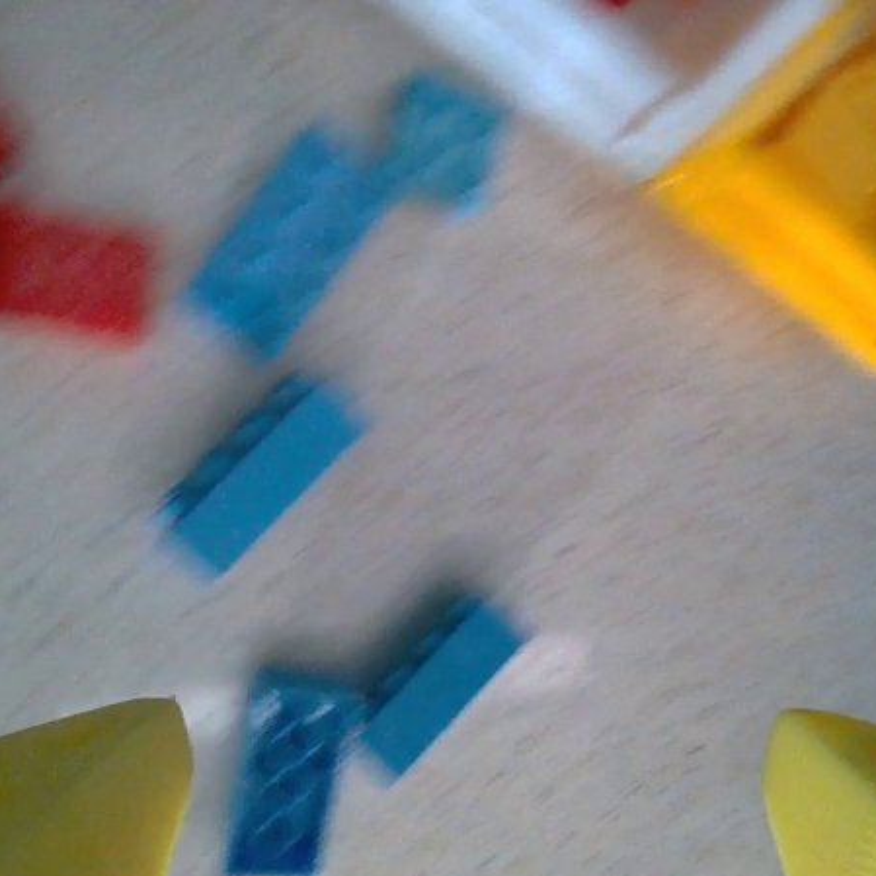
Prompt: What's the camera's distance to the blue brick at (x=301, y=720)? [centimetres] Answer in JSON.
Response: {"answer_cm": 23.6}

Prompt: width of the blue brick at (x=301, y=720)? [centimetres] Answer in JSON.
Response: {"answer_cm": 3.0}

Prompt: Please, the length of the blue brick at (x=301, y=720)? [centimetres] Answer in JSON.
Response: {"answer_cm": 6.4}

